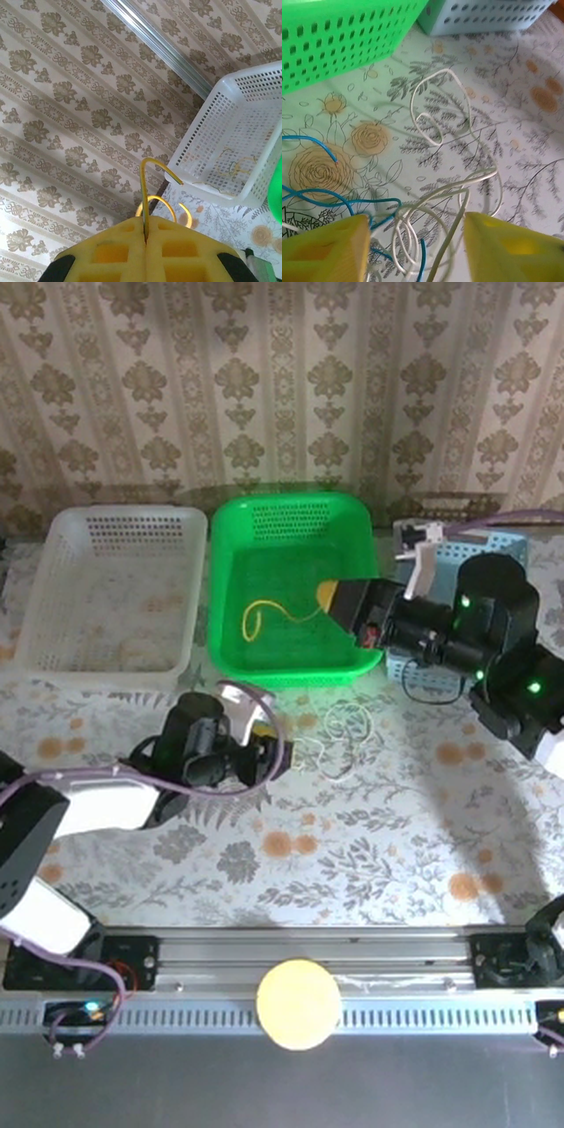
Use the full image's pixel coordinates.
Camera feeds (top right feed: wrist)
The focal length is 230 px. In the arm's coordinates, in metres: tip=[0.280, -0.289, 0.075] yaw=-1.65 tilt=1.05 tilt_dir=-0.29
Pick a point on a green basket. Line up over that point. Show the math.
Green basket: at (311, 47)
Going straight down, the gripper lands at: (385, 244)
Error right in the picture ≈ -0.059 m
Error up in the picture ≈ 0.090 m
Picture right, in the arm's axes = (cos(yaw), sin(yaw)) = (cos(-1.65), sin(-1.65)) = (-0.079, -0.997)
Picture up, in the arm's axes = (-sin(yaw), cos(yaw)) = (0.997, -0.079)
Move = error right * picture right + error up * picture up = -0.059 * (-0.079, -0.997) + 0.090 * (0.997, -0.079) = (0.094, 0.052) m
Goal = tip + move = (0.280, -0.289) + (0.094, 0.052) = (0.374, -0.237) m
Distance to move = sqrt(0.094^2 + 0.052^2) = 0.107 m
Lined up before the move (within 0.02 m)? 0.107 >= 0.02, so no
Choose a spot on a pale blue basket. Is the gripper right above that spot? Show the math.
Pale blue basket: at (486, 14)
Going straight down, the gripper lands at: (385, 244)
Error right in the picture ≈ 0.096 m
Error up in the picture ≈ 0.237 m
Picture right, in the arm's axes = (cos(yaw), sin(yaw)) = (cos(-1.65), sin(-1.65)) = (-0.079, -0.997)
Picture up, in the arm's axes = (-sin(yaw), cos(yaw)) = (0.997, -0.079)
Move = error right * picture right + error up * picture up = 0.096 * (-0.079, -0.997) + 0.237 * (0.997, -0.079) = (0.229, -0.114) m
Goal = tip + move = (0.280, -0.289) + (0.229, -0.114) = (0.509, -0.403) m
Distance to move = sqrt(0.229^2 + (-0.114)^2) = 0.256 m
Lined up (within 0.02 m)? 0.256 >= 0.02, so no
